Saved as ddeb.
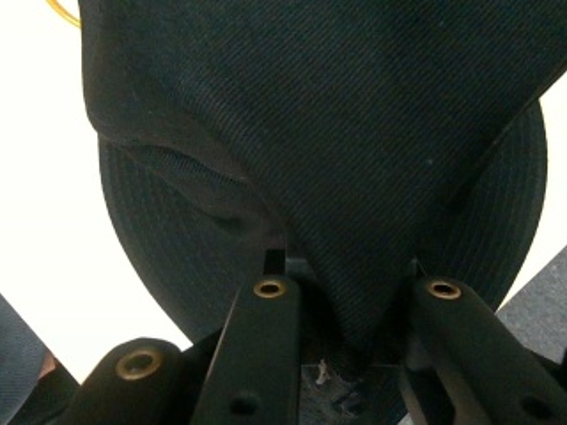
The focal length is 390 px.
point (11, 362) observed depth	35.4 cm
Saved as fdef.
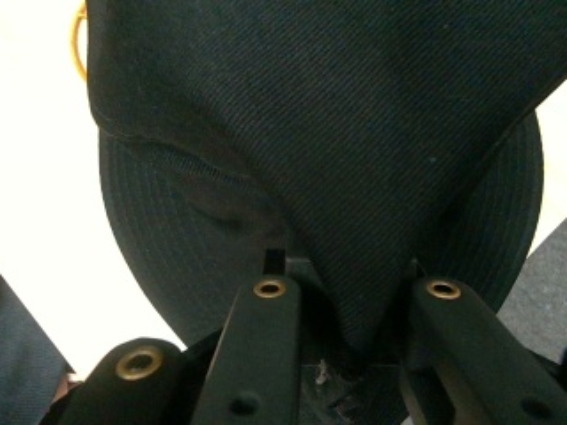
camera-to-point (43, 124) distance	38.3 cm
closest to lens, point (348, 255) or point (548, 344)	point (348, 255)
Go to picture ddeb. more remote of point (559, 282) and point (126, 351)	point (559, 282)
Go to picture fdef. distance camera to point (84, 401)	5.3 cm
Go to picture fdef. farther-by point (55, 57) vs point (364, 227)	31.6 cm
